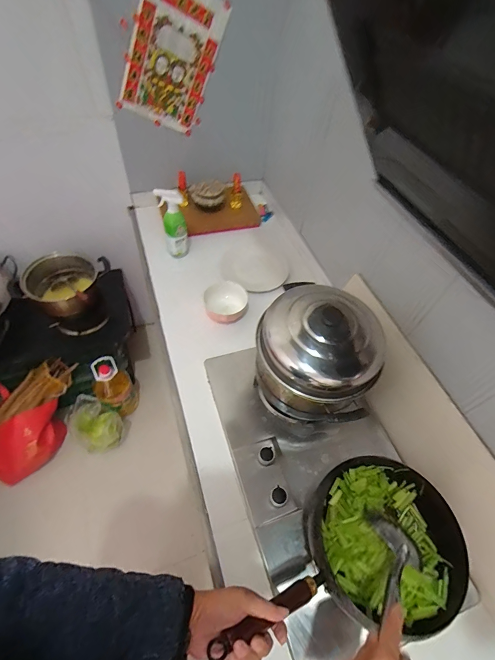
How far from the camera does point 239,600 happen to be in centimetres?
45.2

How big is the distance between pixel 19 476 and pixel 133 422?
468mm

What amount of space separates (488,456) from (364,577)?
1.106 feet

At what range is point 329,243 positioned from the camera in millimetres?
1056

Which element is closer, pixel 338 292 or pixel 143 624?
pixel 143 624

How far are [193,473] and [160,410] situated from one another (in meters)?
0.82

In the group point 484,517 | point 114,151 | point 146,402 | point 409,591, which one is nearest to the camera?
point 409,591

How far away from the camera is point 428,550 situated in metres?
0.62

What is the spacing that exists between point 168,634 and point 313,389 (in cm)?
43.6

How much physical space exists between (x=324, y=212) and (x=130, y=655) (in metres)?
1.09

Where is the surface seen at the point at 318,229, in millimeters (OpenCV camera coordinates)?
(235, -333, 1082)

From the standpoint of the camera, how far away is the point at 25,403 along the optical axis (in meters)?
1.27

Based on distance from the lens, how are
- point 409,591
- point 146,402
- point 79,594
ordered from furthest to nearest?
point 146,402
point 409,591
point 79,594

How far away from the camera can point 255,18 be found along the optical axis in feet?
3.06

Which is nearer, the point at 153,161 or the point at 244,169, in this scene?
the point at 153,161

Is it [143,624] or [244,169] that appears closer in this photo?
[143,624]

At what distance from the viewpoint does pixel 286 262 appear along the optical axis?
112.6cm

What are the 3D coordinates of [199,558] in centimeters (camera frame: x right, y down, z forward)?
(-17.9, 86.0, 122.3)

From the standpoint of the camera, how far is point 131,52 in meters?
0.89

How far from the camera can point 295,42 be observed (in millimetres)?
1024

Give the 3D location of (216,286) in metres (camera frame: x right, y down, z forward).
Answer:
(-0.094, -0.133, 0.999)

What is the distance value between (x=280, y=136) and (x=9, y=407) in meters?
1.47

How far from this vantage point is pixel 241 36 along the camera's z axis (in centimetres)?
96.0
